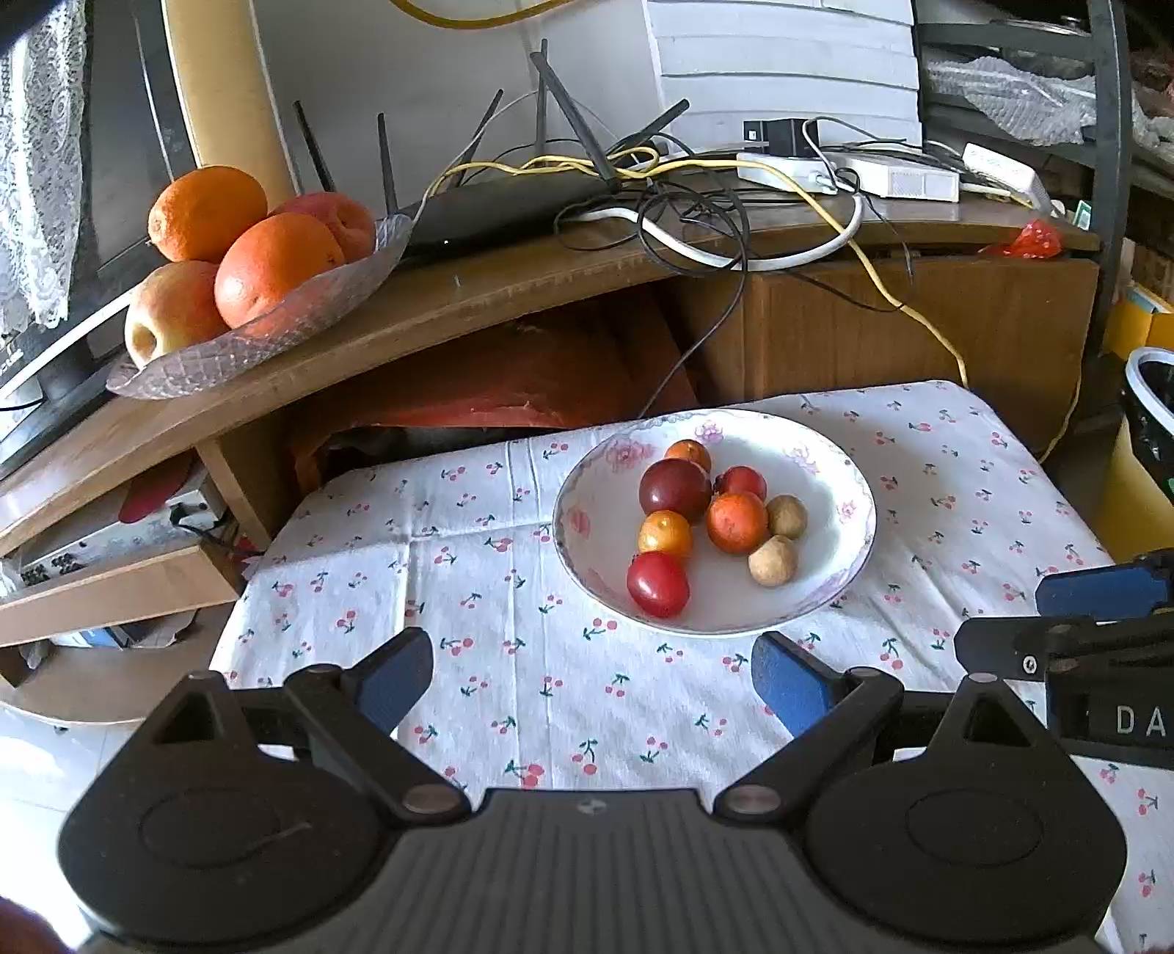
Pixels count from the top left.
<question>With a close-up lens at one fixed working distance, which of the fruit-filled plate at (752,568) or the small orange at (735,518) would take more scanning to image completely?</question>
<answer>the fruit-filled plate</answer>
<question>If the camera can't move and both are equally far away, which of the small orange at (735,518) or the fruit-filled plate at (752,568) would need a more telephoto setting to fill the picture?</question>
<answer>the small orange</answer>
